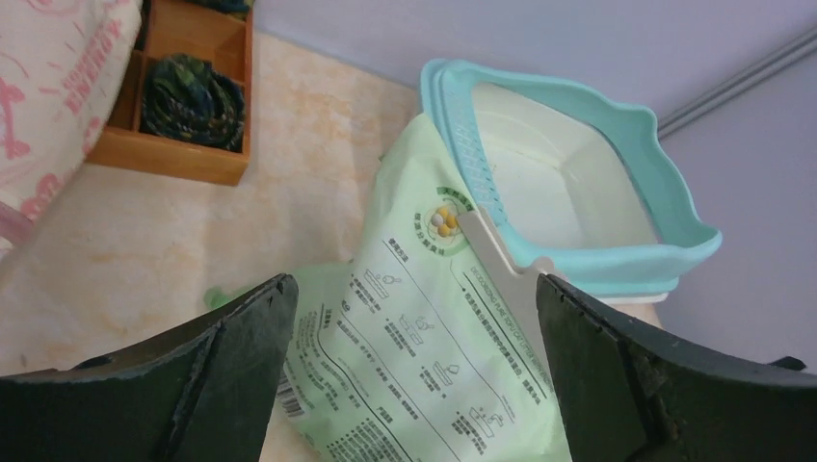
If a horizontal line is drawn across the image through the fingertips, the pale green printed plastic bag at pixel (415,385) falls below it.
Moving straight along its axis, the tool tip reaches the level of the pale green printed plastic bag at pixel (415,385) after 2.6 cm.
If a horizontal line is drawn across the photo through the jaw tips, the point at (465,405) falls below it.
